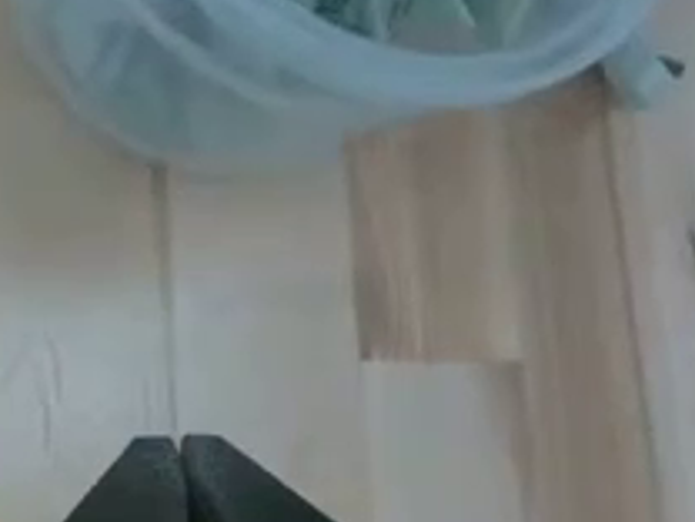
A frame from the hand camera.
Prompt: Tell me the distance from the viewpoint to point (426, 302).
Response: 25.6 centimetres.

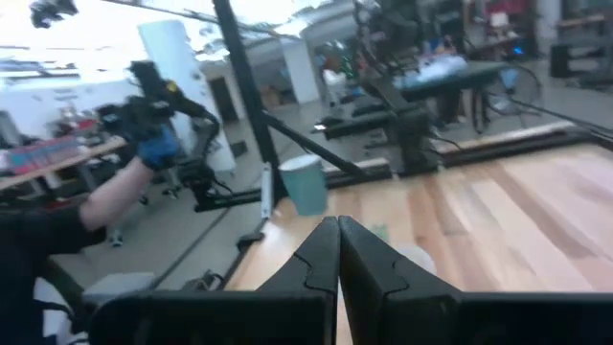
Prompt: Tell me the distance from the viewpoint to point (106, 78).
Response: 444.9 centimetres.

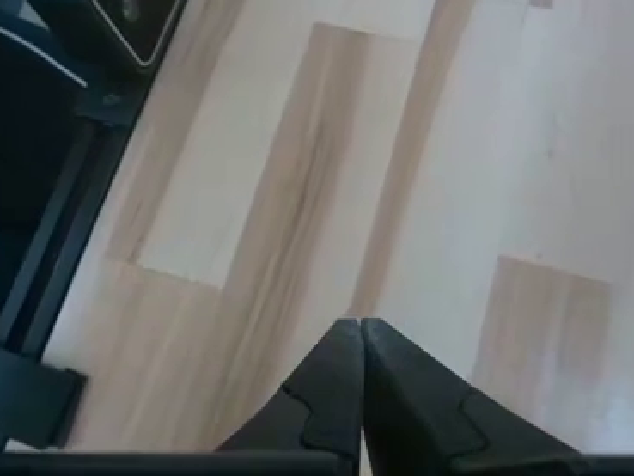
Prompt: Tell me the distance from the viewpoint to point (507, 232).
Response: 19.1 centimetres.

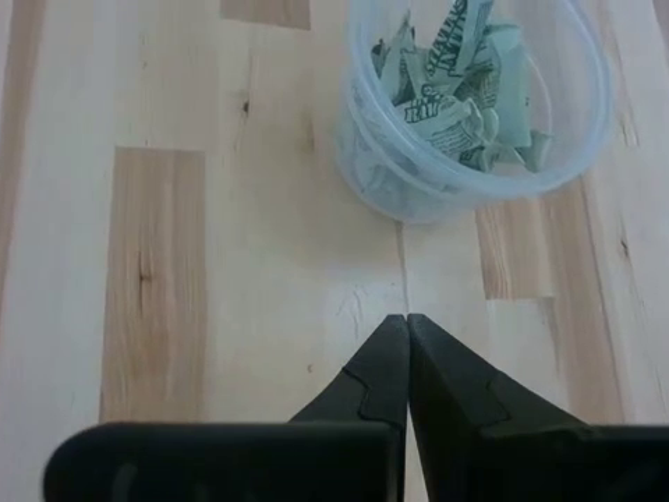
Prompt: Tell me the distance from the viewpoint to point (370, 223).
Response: 22.7 centimetres.

